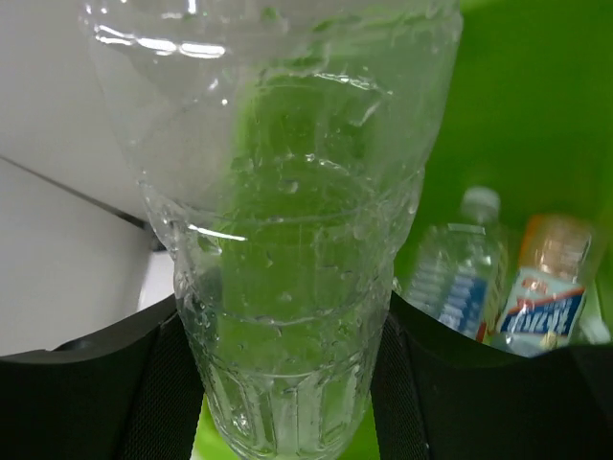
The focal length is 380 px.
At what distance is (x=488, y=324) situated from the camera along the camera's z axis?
0.378 meters

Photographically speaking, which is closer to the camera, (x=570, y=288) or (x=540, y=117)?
(x=540, y=117)

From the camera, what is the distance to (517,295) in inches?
14.89

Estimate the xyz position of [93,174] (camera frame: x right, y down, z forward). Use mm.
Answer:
(-444, -127, 775)

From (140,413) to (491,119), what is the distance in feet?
1.117

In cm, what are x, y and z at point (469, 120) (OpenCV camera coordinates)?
(14.2, -10.1, 32.5)

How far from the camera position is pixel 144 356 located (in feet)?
0.252

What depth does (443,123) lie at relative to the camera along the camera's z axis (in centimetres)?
33.1

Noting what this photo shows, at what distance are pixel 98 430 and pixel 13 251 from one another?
0.876 meters

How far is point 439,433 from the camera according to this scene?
66 millimetres

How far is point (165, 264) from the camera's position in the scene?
0.918m

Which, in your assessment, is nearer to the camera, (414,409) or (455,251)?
(414,409)

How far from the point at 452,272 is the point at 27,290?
81.8cm

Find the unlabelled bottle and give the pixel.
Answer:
[287,240]

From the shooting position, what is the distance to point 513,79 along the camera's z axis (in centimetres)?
28.1

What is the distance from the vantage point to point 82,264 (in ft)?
2.840

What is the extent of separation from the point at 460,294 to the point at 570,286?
0.102 m
